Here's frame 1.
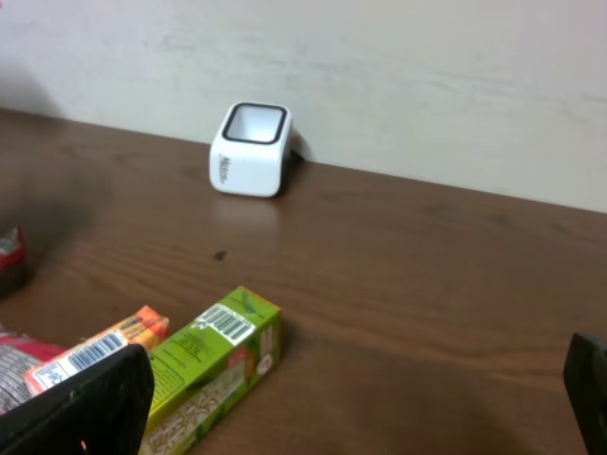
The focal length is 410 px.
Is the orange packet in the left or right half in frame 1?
left
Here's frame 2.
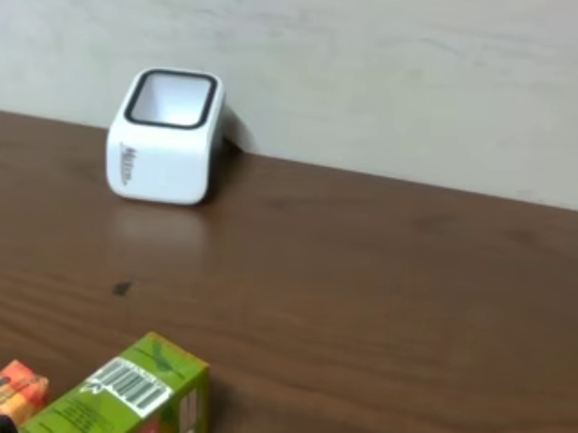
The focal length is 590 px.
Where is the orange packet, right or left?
left
